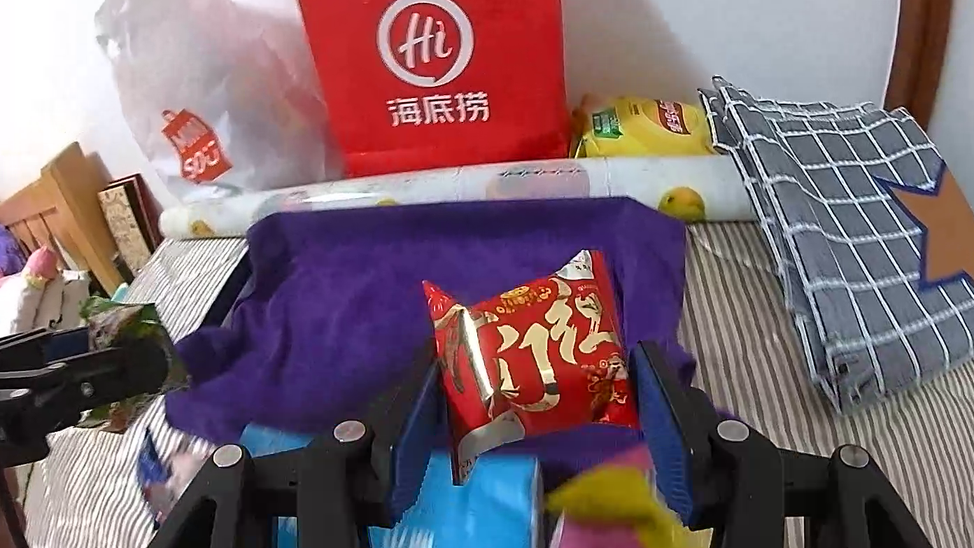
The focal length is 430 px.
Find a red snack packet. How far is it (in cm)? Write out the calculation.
Position in the image: (533, 360)
Edge pixels: (442, 382), (621, 348)
Size in pixels = sqrt((621 - 442)**2 + (382 - 348)**2) = 182 px
Real size ~ 4.7 cm
Distance = focal length * real size / size in pixels = 430 * 4.7 / 182 = 11.1 cm
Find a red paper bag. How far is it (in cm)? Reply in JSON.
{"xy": [432, 12], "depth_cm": 30.2}
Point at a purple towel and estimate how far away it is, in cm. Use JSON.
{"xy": [331, 319], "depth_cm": 29.2}
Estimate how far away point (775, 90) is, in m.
0.452
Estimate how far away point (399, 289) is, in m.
0.313
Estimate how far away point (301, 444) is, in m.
0.163
